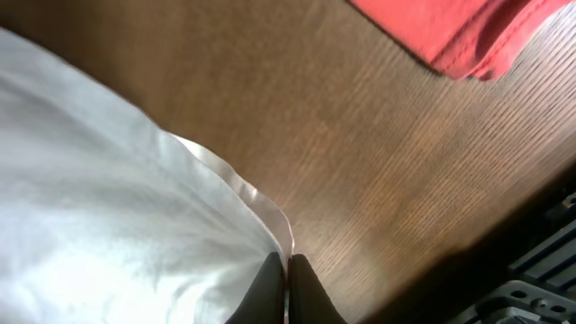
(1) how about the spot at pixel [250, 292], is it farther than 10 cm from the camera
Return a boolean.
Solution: False
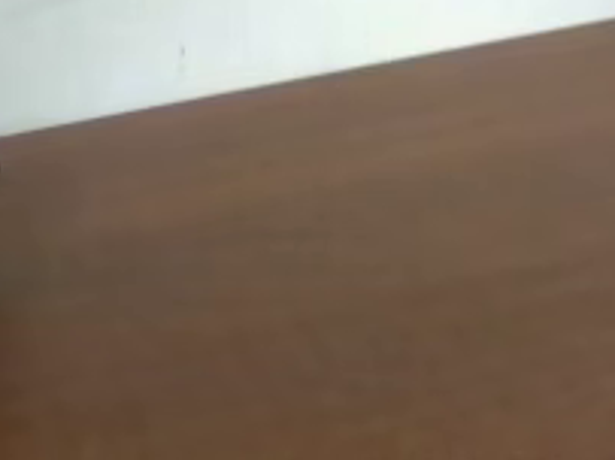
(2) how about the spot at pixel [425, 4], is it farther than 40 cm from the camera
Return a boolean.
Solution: True
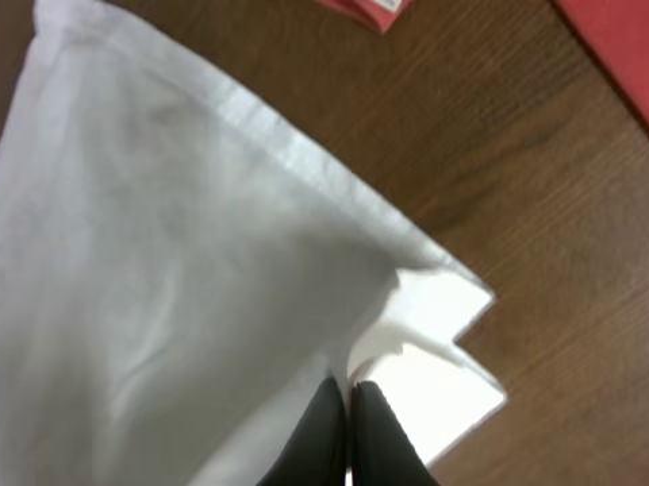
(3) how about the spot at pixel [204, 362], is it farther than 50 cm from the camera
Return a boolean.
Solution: False
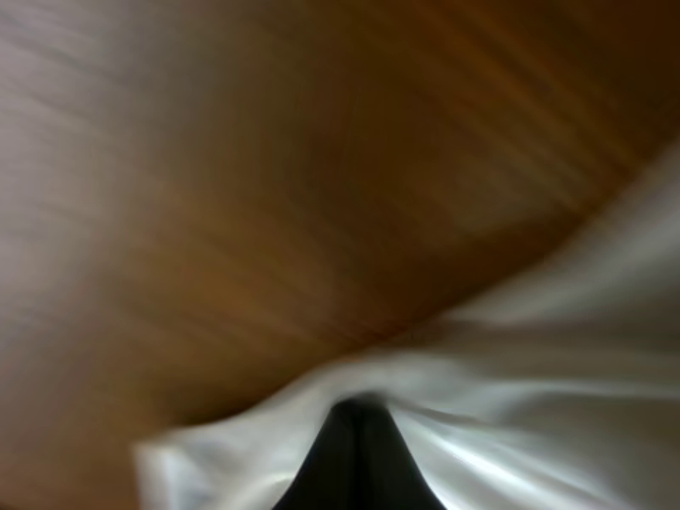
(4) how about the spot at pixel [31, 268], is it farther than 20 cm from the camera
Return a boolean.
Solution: False
